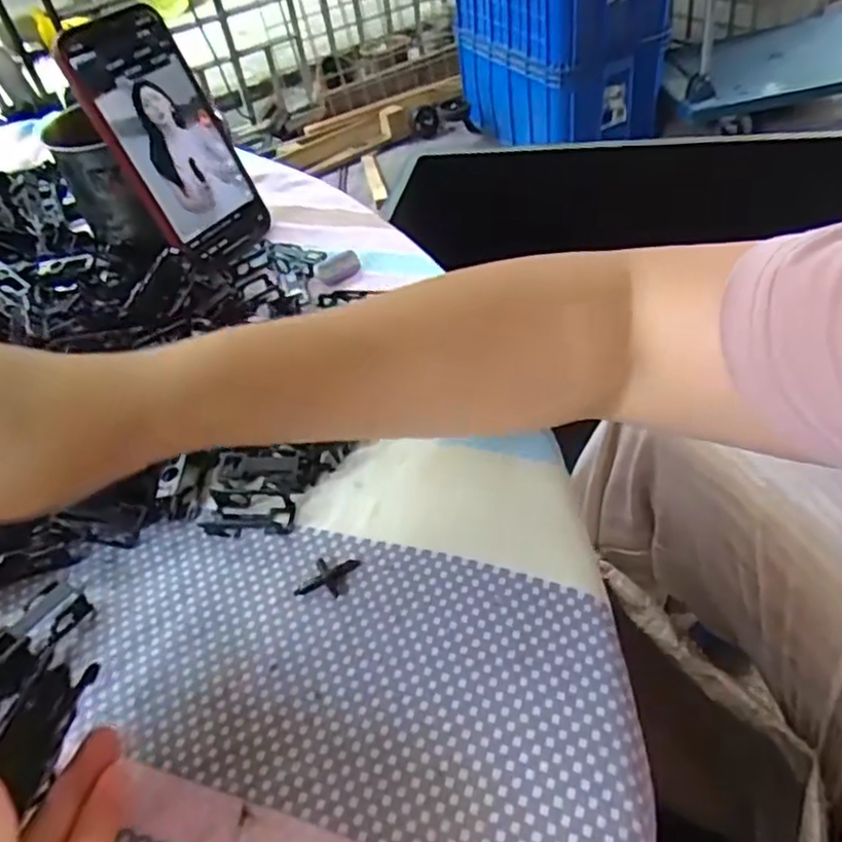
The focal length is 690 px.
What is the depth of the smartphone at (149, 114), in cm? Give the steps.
Opposite edges: (96, 17), (228, 251)
Real size across the line of sight ~ 17.5 cm
Size in pixels = sqrt((228 - 96)**2 + (251 - 17)**2) = 269 px
Distance = focal length * real size / size in pixels = 690 * 17.5 / 269 = 44.9 cm
